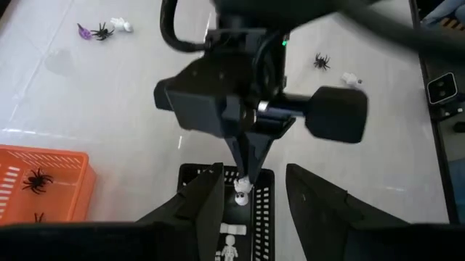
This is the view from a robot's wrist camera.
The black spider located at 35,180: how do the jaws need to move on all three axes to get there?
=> Your fingertips get to the black spider located at 35,180 if you move the hand 10.2 inches to the left, 3.9 inches down and 6.1 inches forward.
